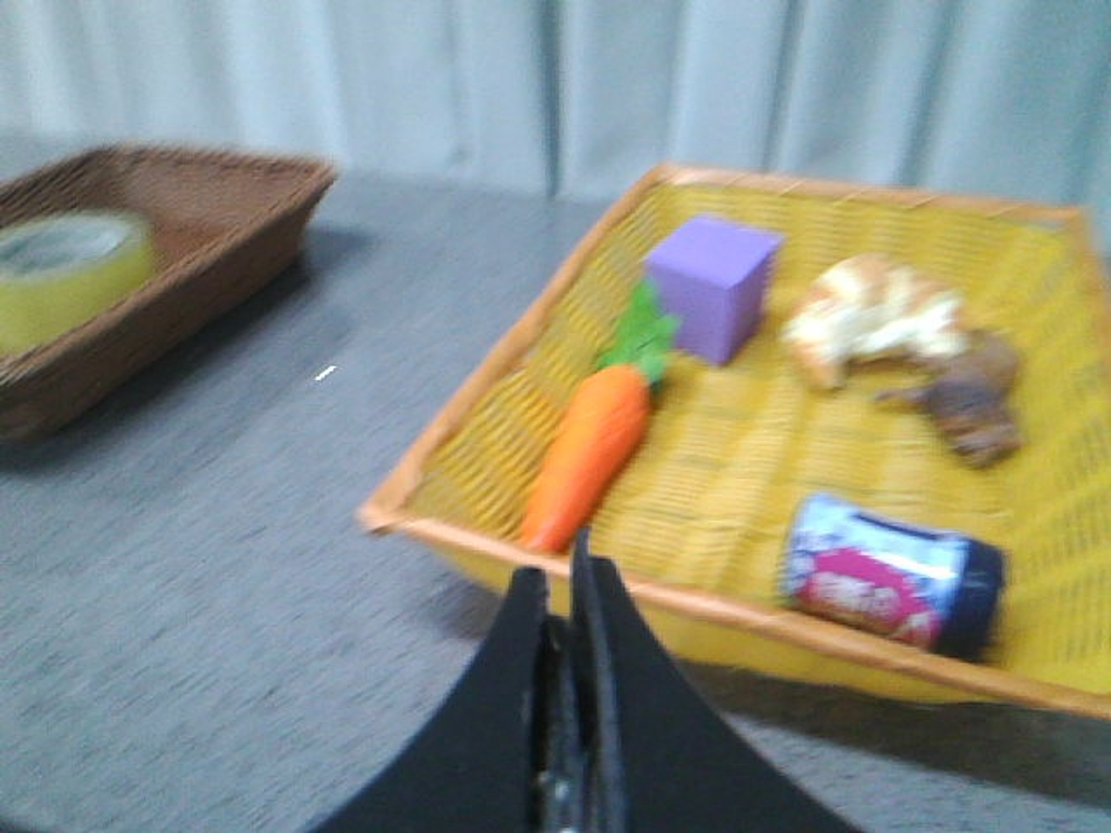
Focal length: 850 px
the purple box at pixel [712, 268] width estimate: 75 mm.
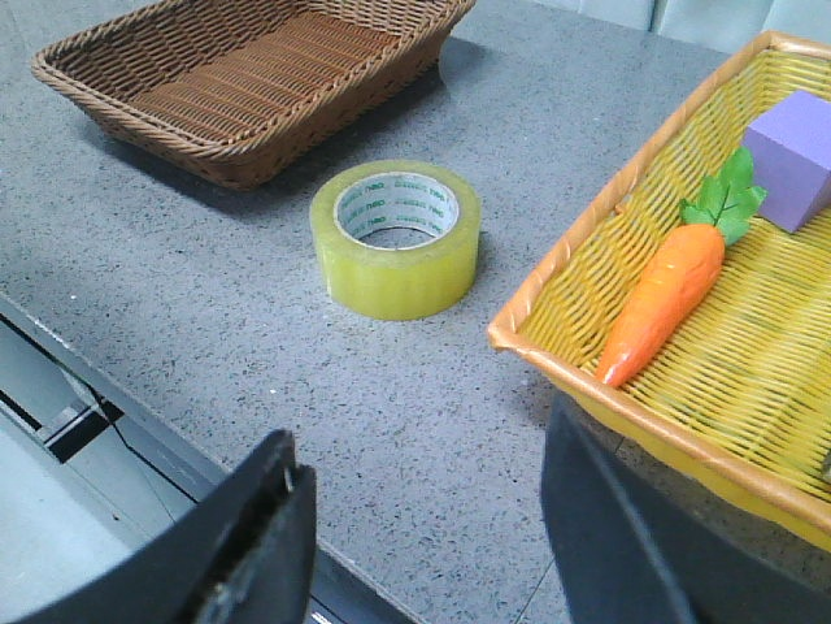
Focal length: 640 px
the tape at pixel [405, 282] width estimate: 101 mm.
